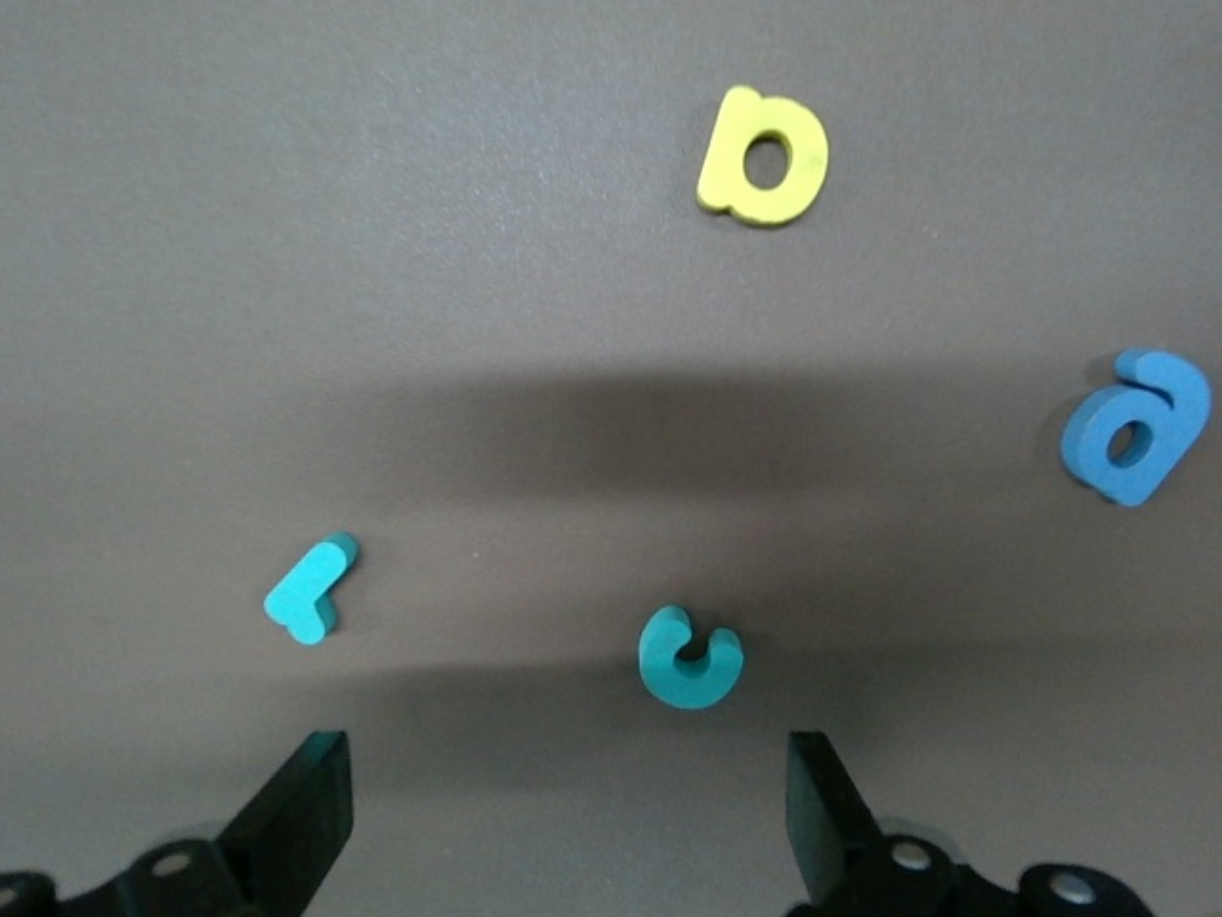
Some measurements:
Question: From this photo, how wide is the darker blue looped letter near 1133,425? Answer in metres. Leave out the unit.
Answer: 0.034

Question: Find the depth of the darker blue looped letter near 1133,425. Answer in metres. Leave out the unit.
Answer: 0.172

